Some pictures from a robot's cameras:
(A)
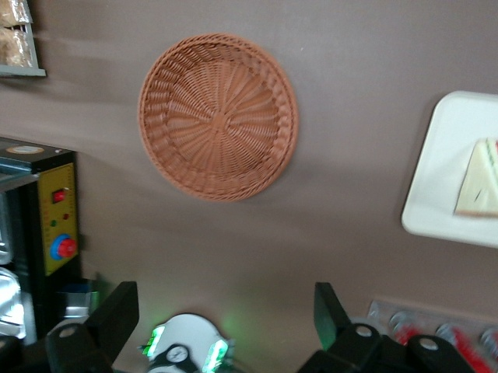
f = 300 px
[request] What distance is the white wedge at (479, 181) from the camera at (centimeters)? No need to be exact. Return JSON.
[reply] {"value_cm": 55}
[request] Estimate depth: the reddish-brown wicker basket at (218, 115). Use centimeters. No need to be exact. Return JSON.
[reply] {"value_cm": 57}
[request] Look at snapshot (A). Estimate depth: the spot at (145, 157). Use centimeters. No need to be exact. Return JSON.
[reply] {"value_cm": 64}
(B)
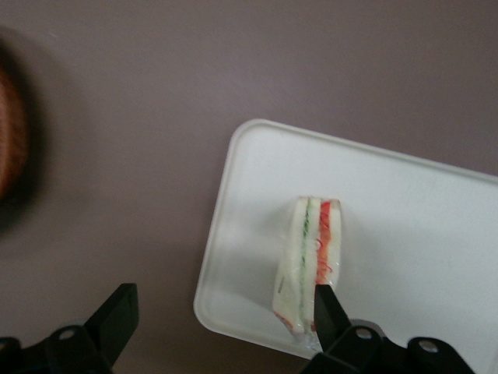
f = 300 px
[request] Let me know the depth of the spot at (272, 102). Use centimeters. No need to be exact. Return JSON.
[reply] {"value_cm": 34}
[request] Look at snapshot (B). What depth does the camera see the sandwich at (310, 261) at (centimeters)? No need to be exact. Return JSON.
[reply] {"value_cm": 30}
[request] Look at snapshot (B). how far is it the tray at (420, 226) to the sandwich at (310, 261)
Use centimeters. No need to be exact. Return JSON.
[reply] {"value_cm": 14}
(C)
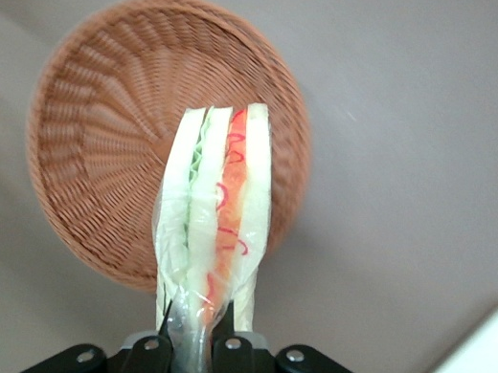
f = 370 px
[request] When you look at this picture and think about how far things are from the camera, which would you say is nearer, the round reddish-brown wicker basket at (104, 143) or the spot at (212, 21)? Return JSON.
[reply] {"value": "spot at (212, 21)"}
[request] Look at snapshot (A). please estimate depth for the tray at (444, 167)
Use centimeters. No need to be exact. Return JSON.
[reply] {"value_cm": 55}
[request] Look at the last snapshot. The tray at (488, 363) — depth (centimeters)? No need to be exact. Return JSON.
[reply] {"value_cm": 40}
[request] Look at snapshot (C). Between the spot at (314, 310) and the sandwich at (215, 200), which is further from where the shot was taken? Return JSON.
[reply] {"value": "spot at (314, 310)"}
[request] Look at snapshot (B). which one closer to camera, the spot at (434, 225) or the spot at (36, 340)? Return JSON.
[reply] {"value": "spot at (434, 225)"}
